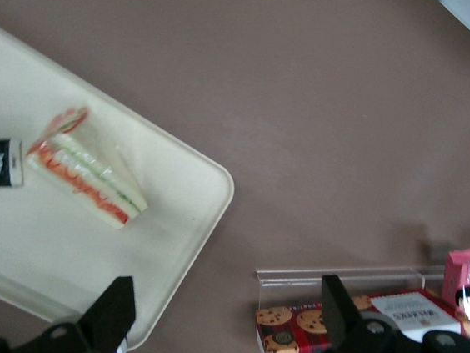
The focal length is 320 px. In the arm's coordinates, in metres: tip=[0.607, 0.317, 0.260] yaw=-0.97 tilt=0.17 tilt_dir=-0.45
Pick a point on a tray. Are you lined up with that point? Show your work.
Tray: pixel (40, 251)
Where the gripper would land: (214, 201)
Gap right in the picture ≈ -0.214 m
Gap up in the picture ≈ -0.052 m
Picture right, in the arm's axes = (cos(yaw), sin(yaw)) = (cos(-0.97), sin(-0.97)) = (0.565, -0.825)
Picture up, in the arm's axes = (-sin(yaw), cos(yaw)) = (0.825, 0.565)
Move = gap right * picture right + gap up * picture up = -0.214 * (0.565, -0.825) + (-0.052) * (0.825, 0.565) = (-0.164, 0.147) m
Goal = tip + move = (0.607, 0.317) + (-0.164, 0.147) = (0.443, 0.464) m
Length of the move = sqrt((-0.164)^2 + 0.147^2) = 0.220 m
Lined up (within 0.02 m)? 0.220 >= 0.02, so no
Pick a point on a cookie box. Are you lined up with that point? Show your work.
Cookie box: pixel (314, 328)
Where the gripper would land: (214, 201)
Gap right in the picture ≈ 0.105 m
Gap up in the picture ≈ -0.137 m
Picture right, in the arm's axes = (cos(yaw), sin(yaw)) = (cos(-0.97), sin(-0.97)) = (0.565, -0.825)
Picture up, in the arm's axes = (-sin(yaw), cos(yaw)) = (0.825, 0.565)
Move = gap right * picture right + gap up * picture up = 0.105 * (0.565, -0.825) + (-0.137) * (0.825, 0.565) = (-0.054, -0.164) m
Goal = tip + move = (0.607, 0.317) + (-0.054, -0.164) = (0.553, 0.153) m
Length of the move = sqrt((-0.054)^2 + (-0.164)^2) = 0.173 m
Lined up (within 0.02 m)? 0.173 >= 0.02, so no
